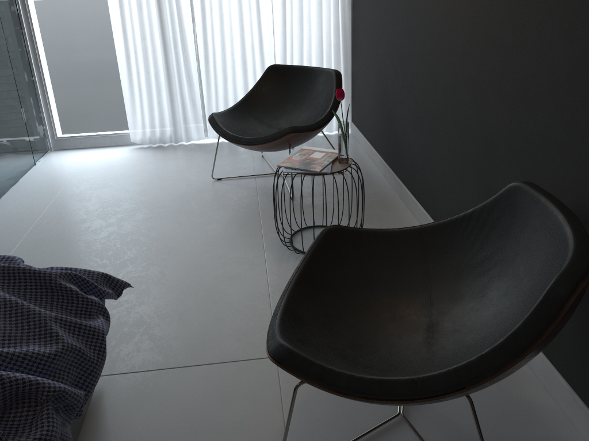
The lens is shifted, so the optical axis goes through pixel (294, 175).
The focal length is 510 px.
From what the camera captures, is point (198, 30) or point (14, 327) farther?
point (198, 30)

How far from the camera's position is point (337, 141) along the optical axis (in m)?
4.14

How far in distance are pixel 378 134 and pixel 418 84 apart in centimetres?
88

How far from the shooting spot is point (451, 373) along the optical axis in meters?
1.06

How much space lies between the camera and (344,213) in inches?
114

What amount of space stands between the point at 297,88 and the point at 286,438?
2.61m

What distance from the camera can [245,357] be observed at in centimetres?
184

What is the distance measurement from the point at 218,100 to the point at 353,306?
2.84m

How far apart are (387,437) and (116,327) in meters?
1.13

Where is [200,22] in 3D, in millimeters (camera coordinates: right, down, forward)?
(-727, -1186, 3929)

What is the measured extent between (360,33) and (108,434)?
122 inches

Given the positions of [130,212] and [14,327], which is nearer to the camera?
[14,327]

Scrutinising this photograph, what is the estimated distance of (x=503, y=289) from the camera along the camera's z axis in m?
1.43

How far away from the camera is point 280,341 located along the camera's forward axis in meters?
1.23

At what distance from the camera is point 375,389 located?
111 cm

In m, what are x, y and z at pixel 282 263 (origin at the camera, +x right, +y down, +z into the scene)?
(-0.06, 0.42, 2.42)

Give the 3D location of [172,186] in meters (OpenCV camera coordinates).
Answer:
(-0.81, 0.07, 3.38)

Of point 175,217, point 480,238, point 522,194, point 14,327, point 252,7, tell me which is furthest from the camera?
point 252,7

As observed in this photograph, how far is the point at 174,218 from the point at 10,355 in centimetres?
188

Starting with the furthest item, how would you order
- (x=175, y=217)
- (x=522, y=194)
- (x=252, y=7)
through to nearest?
(x=252, y=7) → (x=175, y=217) → (x=522, y=194)

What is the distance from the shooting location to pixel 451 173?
230 centimetres

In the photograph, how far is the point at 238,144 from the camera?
3.08 metres
